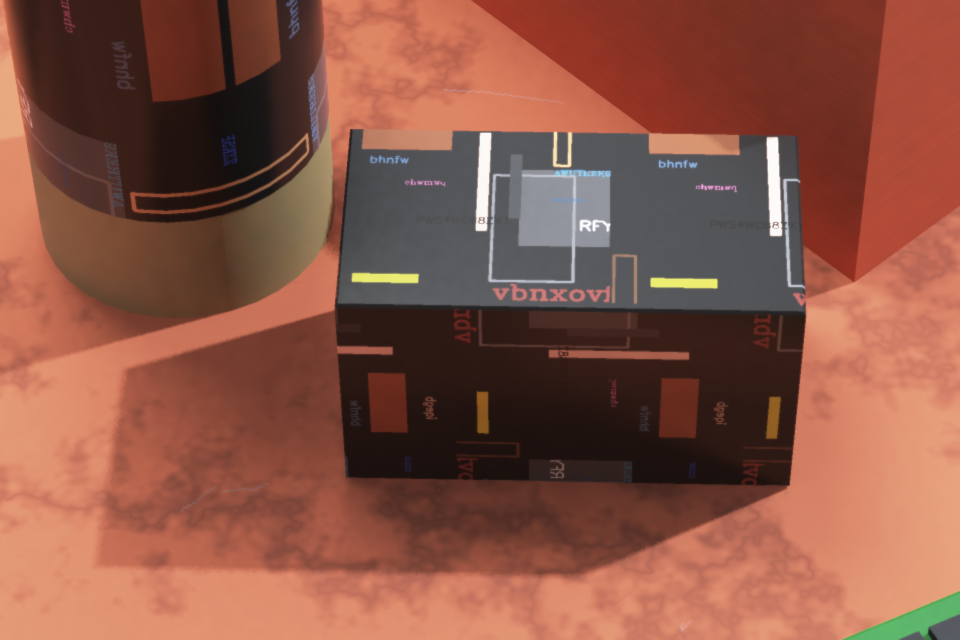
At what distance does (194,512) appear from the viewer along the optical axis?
2.816 feet

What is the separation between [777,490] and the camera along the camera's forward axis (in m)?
0.86

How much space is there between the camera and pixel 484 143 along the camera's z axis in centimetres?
85.2

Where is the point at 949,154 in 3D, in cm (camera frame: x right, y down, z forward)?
(13.6, -4.8, 90.9)

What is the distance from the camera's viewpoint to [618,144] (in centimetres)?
85.1

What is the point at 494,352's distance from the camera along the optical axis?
0.82 m

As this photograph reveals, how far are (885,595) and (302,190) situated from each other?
0.665 feet

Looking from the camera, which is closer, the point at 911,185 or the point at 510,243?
the point at 510,243

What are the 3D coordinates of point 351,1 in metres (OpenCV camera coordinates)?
(-0.041, -0.101, 0.996)

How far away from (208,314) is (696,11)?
0.17m

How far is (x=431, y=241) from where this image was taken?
827 mm

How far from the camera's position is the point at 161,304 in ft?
2.96

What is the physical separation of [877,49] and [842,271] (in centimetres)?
9.1

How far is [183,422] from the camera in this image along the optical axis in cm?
88.0

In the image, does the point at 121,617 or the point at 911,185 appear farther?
the point at 911,185

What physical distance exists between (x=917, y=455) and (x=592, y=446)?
93 millimetres
